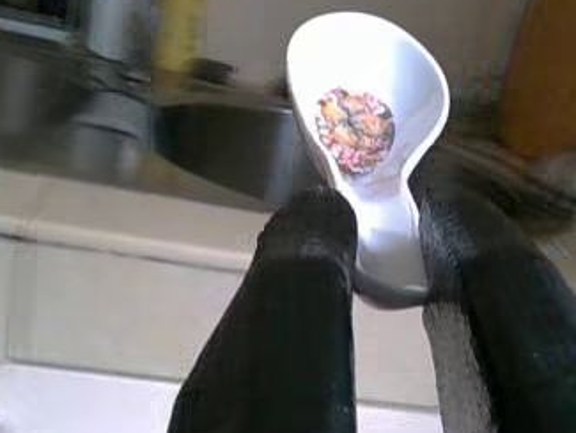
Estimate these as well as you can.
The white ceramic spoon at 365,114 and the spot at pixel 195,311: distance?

27 cm

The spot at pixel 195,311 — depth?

40 cm

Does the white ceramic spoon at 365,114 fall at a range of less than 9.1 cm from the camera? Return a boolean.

False

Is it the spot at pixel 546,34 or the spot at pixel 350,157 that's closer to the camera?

The spot at pixel 350,157

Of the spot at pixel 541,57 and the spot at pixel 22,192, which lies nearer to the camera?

The spot at pixel 22,192

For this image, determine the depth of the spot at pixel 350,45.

15 cm

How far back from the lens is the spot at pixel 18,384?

40 cm

